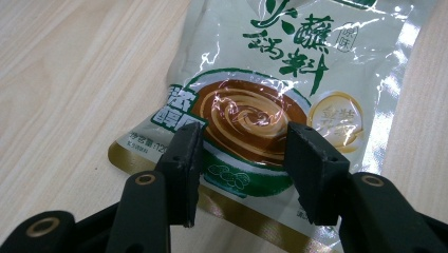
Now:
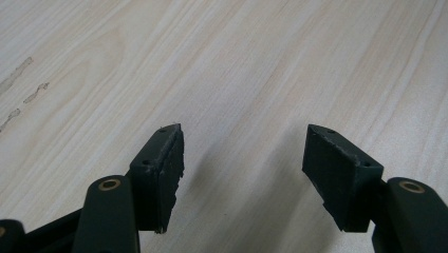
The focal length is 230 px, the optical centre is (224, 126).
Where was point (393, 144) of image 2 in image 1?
hidden
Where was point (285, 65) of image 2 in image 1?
hidden
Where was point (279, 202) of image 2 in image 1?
[224, 238]
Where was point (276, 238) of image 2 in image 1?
out of view
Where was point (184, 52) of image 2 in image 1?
[117, 81]
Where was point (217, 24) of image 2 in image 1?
[150, 48]
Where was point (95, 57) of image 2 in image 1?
[18, 95]
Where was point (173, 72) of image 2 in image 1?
[106, 105]
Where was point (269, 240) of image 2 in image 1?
out of view
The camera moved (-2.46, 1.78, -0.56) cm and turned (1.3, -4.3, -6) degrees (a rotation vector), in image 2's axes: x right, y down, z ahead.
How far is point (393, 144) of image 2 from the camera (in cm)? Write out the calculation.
In image 1: hidden, so can't triangulate
Depth ≈ 11.5 cm
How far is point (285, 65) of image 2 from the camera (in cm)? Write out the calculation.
In image 1: hidden, so can't triangulate
Depth ≈ 13.5 cm
